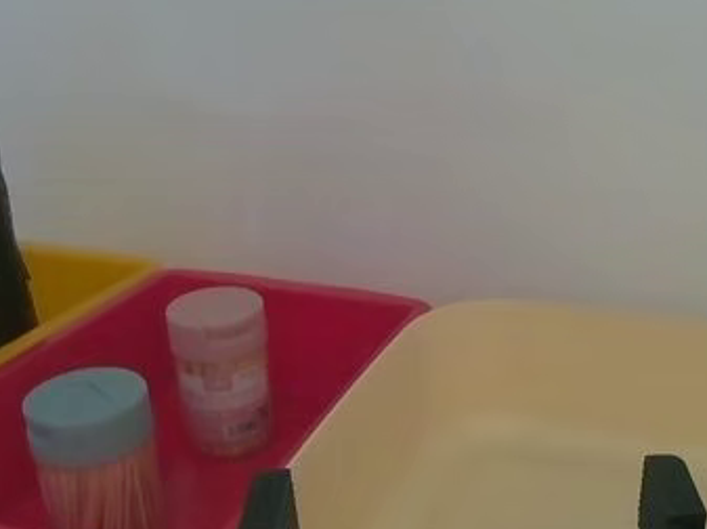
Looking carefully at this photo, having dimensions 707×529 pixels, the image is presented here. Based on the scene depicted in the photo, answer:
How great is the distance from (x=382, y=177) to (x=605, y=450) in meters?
0.210

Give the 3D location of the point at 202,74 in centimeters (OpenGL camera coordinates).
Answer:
(-9.3, 11.8, -53.7)

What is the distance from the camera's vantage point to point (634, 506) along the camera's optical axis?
37.4 centimetres

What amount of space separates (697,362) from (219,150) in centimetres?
32.6

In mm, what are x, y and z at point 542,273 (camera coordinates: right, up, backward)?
(112, -6, -482)

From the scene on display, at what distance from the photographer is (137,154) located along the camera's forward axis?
58.1 cm

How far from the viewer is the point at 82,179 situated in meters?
0.609

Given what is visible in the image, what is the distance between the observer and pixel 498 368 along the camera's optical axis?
1.414 feet

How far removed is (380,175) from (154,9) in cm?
17.6

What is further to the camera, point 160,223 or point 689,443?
point 160,223

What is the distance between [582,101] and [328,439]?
235 millimetres

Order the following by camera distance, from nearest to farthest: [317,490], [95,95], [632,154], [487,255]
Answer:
[317,490] → [632,154] → [487,255] → [95,95]

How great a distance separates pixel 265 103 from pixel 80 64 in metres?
0.139

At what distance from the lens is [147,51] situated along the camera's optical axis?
1.801 ft

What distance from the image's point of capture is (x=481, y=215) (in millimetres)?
490

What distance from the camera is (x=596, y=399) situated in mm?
415

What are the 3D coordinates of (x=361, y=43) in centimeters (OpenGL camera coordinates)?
(0.6, 12.7, -48.4)

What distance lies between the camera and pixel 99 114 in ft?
1.915

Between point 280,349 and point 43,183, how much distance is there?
0.253m

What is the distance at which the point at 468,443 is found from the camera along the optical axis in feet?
1.387

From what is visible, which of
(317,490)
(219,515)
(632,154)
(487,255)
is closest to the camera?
(317,490)
